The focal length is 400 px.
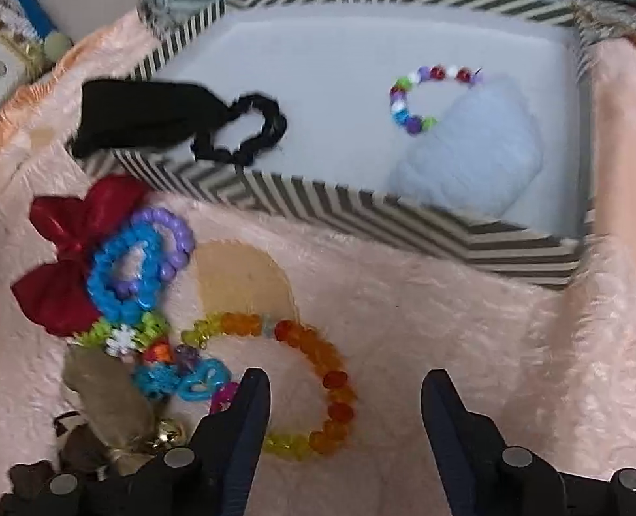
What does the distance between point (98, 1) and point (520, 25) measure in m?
0.696

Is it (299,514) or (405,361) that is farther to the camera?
(405,361)

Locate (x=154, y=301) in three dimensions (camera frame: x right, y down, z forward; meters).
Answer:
(-0.077, 0.020, 0.178)

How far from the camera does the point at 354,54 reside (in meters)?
0.275

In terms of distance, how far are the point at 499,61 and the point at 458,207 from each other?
0.167 metres

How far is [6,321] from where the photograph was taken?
211 mm

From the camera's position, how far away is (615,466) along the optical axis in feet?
0.323

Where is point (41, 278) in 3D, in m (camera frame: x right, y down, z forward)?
(-0.153, 0.009, 0.184)

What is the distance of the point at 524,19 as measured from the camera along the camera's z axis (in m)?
0.240

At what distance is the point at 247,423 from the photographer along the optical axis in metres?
0.092

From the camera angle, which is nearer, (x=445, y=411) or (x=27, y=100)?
(x=445, y=411)

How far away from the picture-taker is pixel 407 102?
0.230 m

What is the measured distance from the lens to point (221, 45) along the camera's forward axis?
0.345 m

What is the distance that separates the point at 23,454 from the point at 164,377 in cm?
11.1

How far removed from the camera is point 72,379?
0.134 metres

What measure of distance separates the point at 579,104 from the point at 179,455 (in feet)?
0.782

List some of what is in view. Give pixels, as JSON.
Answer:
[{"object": "orange bracelet", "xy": [315, 383]}]
